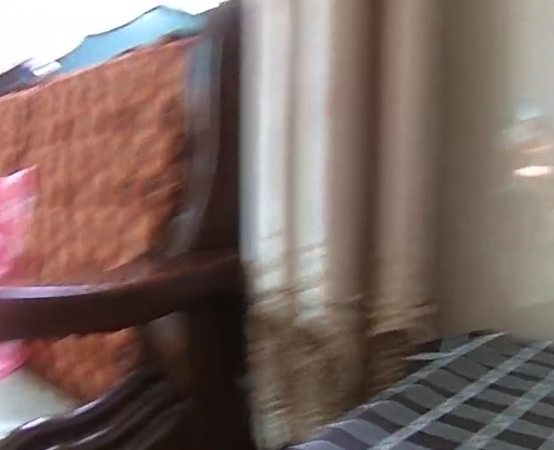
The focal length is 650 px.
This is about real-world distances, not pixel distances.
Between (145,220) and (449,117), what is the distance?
0.37 m

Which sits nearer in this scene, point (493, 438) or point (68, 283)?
point (493, 438)

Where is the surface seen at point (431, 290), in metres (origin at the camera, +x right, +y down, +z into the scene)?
(0.173, 0.072, 0.708)

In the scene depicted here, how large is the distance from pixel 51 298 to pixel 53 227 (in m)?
0.41

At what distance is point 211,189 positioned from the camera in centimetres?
74.5

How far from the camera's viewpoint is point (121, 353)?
74.5 centimetres

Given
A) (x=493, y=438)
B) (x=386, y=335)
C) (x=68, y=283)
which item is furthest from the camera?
(x=386, y=335)

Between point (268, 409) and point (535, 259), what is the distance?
324mm

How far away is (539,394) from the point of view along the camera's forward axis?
0.46 m

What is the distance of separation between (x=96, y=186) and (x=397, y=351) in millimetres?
465

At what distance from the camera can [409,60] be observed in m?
0.62

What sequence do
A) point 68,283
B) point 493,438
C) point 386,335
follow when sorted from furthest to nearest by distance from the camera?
point 386,335
point 68,283
point 493,438

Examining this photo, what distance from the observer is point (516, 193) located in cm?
63.6

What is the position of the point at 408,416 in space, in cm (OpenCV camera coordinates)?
(9.2, 13.4, 43.3)

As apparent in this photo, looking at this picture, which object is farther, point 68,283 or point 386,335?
point 386,335

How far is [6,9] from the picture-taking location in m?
1.62

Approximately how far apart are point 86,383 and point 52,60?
0.69m

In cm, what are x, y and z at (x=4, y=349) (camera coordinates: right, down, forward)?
(-41.1, 16.6, 89.4)

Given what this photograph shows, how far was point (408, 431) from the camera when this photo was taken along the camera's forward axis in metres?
0.41

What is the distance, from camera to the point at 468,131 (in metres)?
0.67

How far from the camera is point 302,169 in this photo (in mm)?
623

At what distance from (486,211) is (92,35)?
0.75 m
